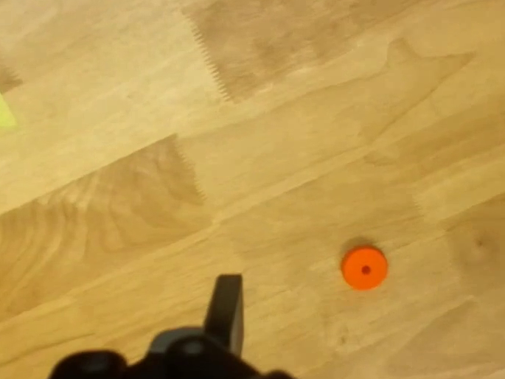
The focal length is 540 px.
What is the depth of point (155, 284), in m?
0.440
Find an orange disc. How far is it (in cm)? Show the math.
Location: (366, 261)
Edge pixels: (341, 268), (387, 268)
Size in the image = 387 - 341 = 46 px
Physical size ~ 3.7 cm
Depth = focal length * physical size / size in the image = 540 * 3.7 / 46 = 43.4 cm
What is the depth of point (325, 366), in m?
0.471
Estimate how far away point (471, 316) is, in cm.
47.0
